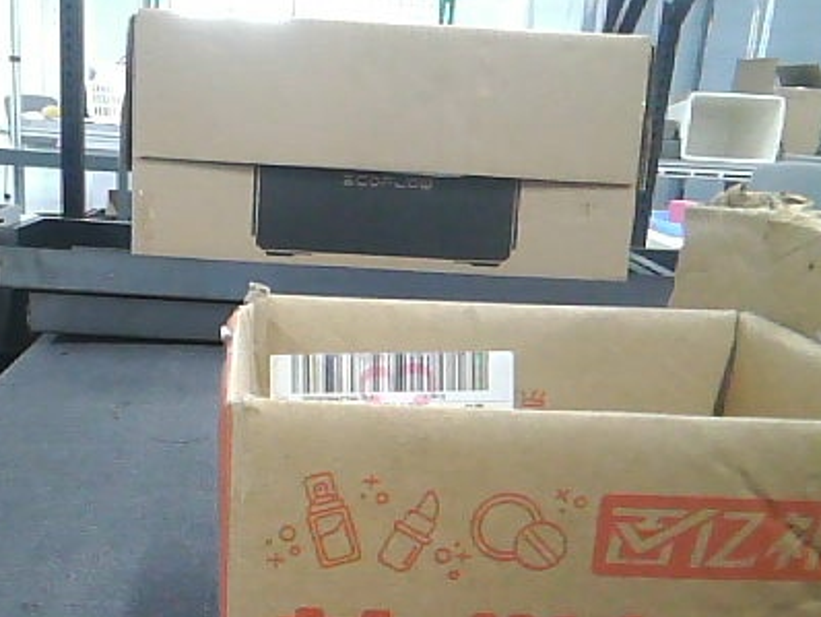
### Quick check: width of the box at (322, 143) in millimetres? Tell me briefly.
Probably around 212 mm.

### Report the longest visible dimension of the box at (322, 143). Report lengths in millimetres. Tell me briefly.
Around 461 mm, longest side.

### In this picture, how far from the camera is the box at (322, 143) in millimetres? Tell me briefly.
916 mm.

